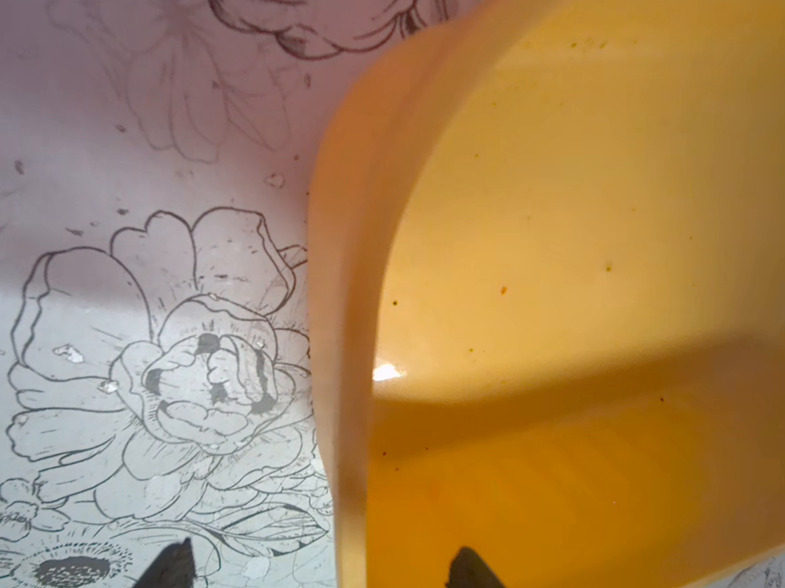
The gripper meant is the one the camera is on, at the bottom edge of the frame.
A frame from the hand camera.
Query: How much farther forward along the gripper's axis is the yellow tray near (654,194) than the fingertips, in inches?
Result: 3.8 in from the fingertips.
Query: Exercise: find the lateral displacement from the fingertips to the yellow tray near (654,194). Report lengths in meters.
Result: 0.115 m to the right, more or less.
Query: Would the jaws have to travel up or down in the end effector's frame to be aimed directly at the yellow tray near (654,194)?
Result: It's up in the gripper's frame.
